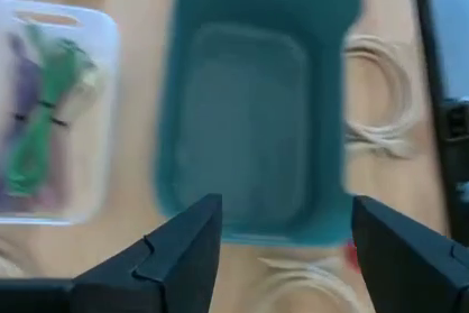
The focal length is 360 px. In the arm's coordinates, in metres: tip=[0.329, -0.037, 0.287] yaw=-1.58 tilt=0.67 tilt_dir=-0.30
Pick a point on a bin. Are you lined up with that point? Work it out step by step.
Bin: pixel (255, 110)
Going straight down, the gripper lands at: (200, 242)
Error right in the picture ≈ 0.057 m
Error up in the picture ≈ 0.151 m
Picture right, in the arm's axes = (cos(yaw), sin(yaw)) = (cos(-1.58), sin(-1.58)) = (-0.009, -1.000)
Picture up, in the arm's axes = (-sin(yaw), cos(yaw)) = (1.000, -0.009)
Move = error right × picture right + error up × picture up = 0.057 × (-0.009, -1.000) + 0.151 × (1.000, -0.009) = (0.150, -0.058) m
Goal = tip + move = (0.329, -0.037) + (0.150, -0.058) = (0.479, -0.095) m
Distance to move = √(0.150² + (-0.058)²) = 0.161 m
Lined up (within 0.02 m)? 0.161 ≥ 0.02, so no
